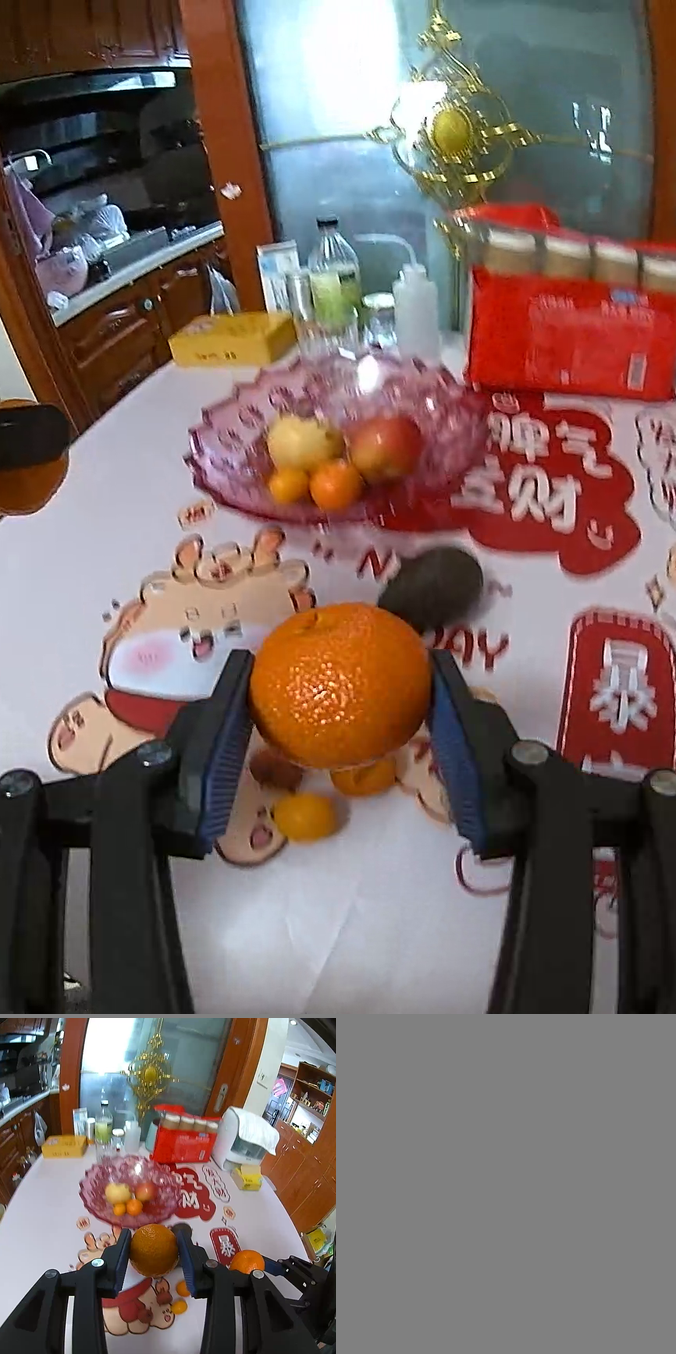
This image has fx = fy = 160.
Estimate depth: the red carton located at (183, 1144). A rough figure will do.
61 centimeters.

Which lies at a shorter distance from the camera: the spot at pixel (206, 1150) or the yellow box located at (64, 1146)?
The yellow box located at (64, 1146).

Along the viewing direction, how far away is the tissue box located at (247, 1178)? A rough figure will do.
64 centimeters.

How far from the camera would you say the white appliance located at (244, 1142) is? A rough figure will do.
63 centimeters.

